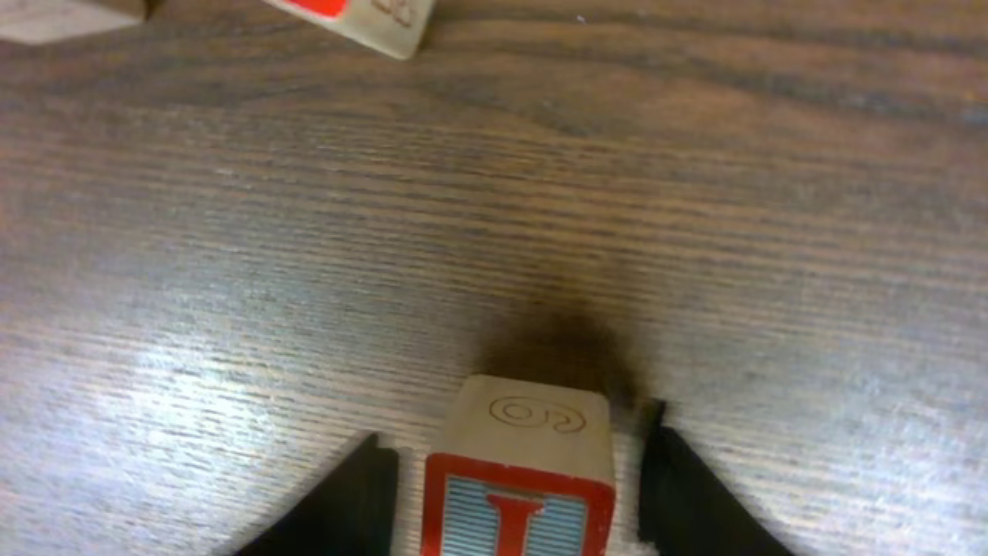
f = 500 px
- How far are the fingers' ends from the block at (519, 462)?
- 0.020 metres
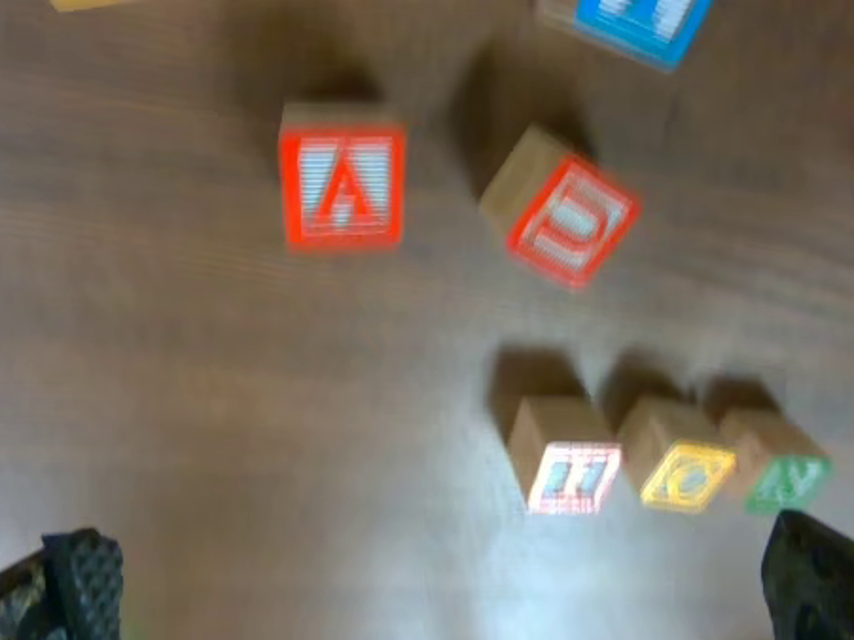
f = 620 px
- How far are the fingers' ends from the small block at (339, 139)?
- 0.099 metres
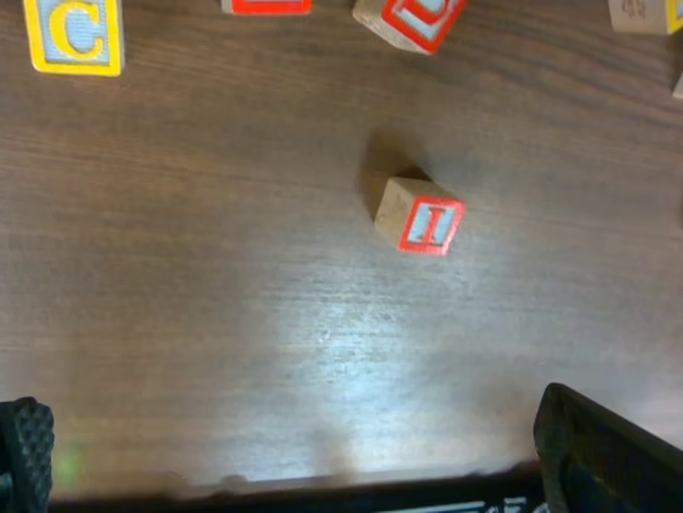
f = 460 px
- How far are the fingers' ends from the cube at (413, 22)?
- 0.164 metres
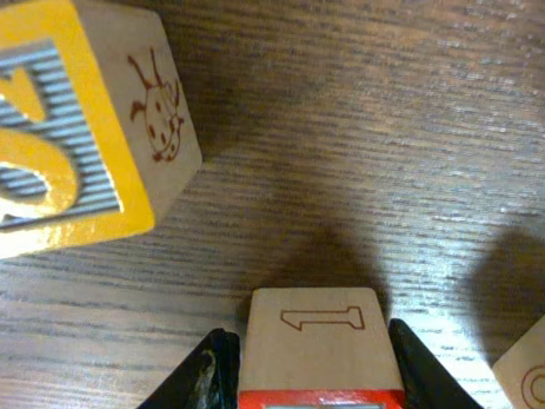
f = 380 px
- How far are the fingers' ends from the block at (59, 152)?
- 0.069 metres
